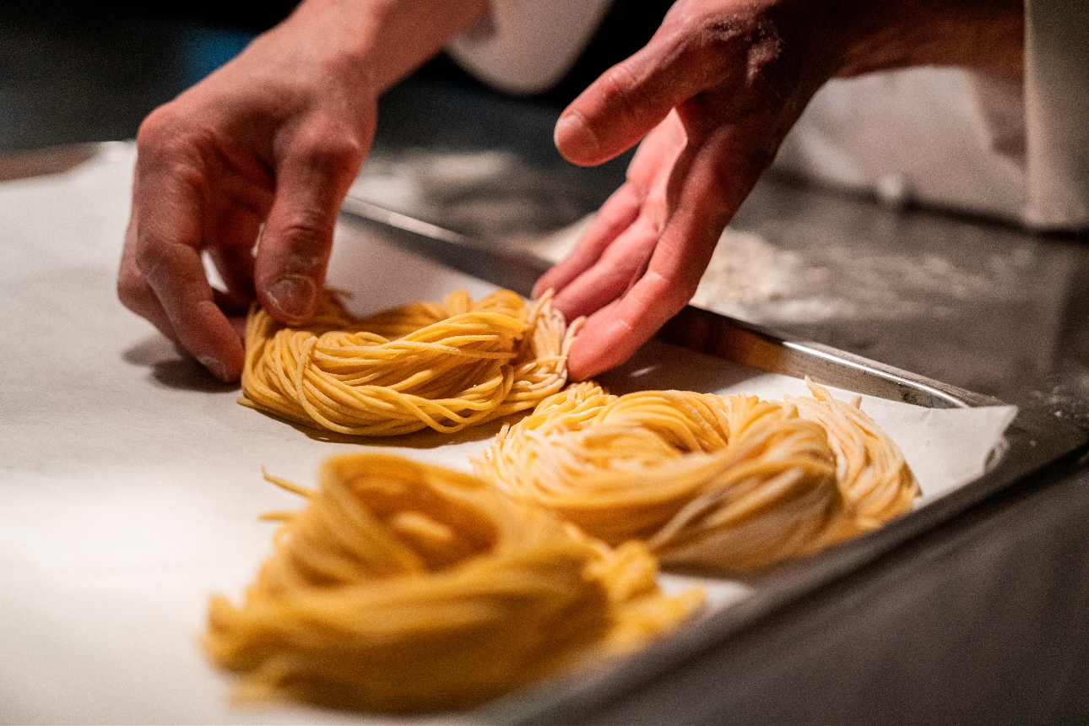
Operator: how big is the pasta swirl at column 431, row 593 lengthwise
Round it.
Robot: 13 cm.
